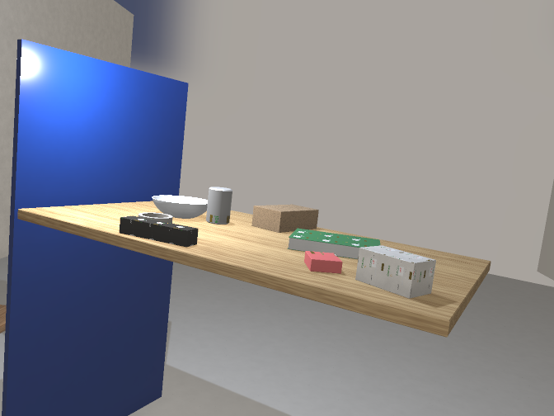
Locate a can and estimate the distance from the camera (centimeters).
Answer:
(218, 205), 148.0 centimeters

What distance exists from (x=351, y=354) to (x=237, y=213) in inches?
54.71

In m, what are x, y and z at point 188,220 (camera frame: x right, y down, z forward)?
(-0.276, 0.040, 1.498)

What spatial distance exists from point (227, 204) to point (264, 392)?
112.5 cm

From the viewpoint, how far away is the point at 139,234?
1183 mm

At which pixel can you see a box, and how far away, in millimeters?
(396, 271), 932 millimeters

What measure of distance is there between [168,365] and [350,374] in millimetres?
930

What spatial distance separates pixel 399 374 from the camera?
2.548m

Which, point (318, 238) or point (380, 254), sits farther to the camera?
point (318, 238)

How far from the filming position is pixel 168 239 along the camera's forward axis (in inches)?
45.35

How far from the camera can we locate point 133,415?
1.923 m

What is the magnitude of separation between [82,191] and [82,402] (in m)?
0.758

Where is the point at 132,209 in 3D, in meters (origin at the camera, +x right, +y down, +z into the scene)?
(-0.481, 0.004, 1.600)

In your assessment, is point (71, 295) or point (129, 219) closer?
point (129, 219)

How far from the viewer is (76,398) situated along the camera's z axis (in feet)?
5.500

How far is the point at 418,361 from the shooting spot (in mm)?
2733

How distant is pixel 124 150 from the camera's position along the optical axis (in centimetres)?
168.9

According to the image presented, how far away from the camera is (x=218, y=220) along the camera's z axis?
1.486 meters

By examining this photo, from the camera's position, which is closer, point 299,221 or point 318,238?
point 318,238
